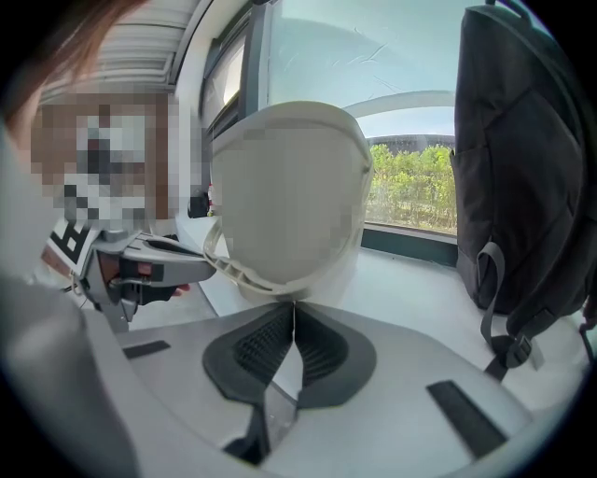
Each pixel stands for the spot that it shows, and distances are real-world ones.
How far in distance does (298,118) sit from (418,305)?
0.264 metres

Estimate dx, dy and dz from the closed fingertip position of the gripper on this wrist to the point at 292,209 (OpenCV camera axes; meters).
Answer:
(0.003, -0.074, 0.006)

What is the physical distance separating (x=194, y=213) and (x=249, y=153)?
1277mm

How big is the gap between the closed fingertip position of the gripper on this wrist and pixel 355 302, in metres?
0.128

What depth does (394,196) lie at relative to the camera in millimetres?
343

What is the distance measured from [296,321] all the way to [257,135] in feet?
0.485

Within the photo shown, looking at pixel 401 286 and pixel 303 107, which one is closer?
pixel 303 107

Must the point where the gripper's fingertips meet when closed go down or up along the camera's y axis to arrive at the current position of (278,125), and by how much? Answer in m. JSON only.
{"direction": "up", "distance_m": 0.139}

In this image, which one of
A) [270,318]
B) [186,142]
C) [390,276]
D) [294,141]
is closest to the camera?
[270,318]

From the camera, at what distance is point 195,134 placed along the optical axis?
0.978m

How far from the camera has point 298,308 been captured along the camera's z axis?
0.093 m

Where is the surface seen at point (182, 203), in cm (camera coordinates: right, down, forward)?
(-102.8, -29.1, 104.8)

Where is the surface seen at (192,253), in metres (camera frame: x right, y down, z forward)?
(-0.135, 0.023, 0.158)

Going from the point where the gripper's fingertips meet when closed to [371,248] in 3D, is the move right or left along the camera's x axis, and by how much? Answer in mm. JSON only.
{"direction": "right", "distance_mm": 191}

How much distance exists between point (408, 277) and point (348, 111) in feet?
1.501

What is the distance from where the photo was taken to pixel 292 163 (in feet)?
0.337

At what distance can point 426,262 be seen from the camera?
0.237m

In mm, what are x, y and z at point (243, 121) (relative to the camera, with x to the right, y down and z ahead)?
(-46, -99, 99)

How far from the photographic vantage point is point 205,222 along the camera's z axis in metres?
0.798

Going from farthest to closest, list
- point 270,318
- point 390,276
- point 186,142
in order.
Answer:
1. point 186,142
2. point 390,276
3. point 270,318

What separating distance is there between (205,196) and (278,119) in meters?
1.251

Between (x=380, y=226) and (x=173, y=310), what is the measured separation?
0.974 metres

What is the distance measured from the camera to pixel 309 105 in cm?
8.8

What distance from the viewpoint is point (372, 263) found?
0.271m

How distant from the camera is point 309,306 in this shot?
92mm

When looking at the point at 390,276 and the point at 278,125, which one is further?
the point at 390,276

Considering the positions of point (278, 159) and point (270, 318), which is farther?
point (278, 159)
